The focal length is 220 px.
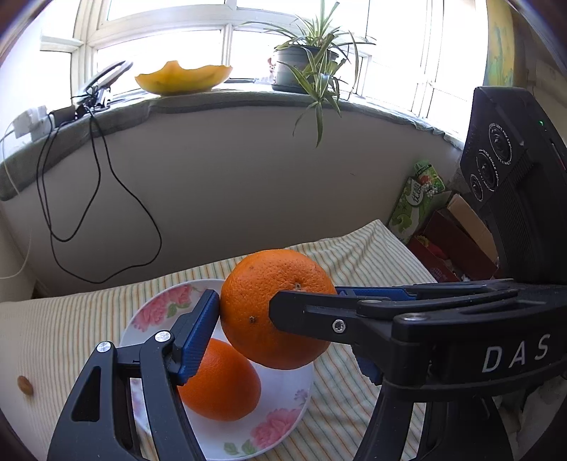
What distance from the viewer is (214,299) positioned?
110 millimetres

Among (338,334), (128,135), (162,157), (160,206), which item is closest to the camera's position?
(338,334)

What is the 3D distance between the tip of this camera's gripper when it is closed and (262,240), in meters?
0.42

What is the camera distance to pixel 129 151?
0.28 meters

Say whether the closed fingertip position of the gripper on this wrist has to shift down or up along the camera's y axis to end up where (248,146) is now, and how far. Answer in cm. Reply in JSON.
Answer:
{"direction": "up", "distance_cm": 19.8}

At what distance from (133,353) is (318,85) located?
0.35 m

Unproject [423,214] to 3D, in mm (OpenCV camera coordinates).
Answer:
(474, -70, 605)

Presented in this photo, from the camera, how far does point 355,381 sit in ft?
0.57

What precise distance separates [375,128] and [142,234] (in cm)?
58.5

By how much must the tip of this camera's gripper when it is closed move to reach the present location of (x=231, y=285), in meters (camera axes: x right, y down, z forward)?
(-0.025, -0.008, -0.019)

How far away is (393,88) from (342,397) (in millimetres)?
1801

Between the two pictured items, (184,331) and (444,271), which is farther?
(444,271)

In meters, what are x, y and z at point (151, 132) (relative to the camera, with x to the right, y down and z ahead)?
(-0.208, -0.168, 0.280)

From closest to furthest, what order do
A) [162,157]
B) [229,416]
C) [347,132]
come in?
[229,416] → [162,157] → [347,132]

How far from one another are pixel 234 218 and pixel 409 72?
5.788 ft

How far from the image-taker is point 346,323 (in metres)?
0.07

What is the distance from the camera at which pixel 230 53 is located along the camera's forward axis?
0.76 m

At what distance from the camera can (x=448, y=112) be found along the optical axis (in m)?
1.23

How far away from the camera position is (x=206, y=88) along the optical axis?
0.31 m

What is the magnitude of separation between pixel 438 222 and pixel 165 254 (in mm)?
801

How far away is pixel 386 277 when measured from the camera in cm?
27.5

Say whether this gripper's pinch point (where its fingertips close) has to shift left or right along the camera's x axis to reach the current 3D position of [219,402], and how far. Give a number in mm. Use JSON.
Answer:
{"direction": "left", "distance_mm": 38}

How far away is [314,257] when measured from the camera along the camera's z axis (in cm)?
29.1

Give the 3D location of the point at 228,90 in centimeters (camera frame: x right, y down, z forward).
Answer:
(-9.1, -26.0, 32.1)

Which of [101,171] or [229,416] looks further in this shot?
[101,171]

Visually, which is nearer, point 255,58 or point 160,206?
point 160,206

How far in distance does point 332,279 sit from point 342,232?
1.392 feet
